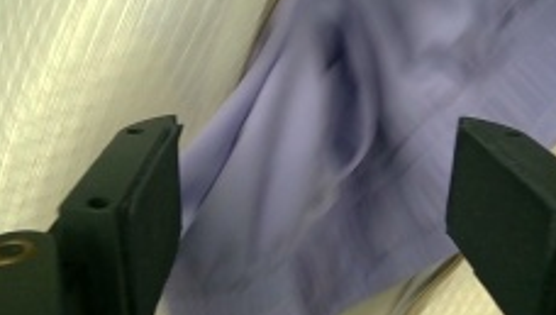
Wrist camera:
Roughly how much farther back than the point at x=515, y=311 is the point at x=457, y=220 (mm)? Digits only.

21

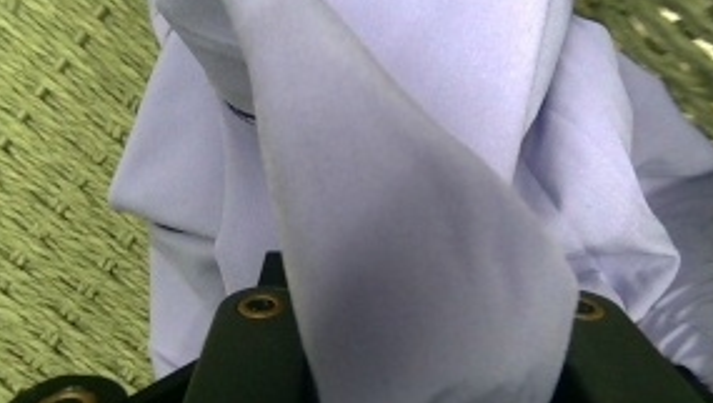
Roughly how much farther back than the point at x=336, y=276 is the point at x=66, y=116 (mm)? Digits only.

109

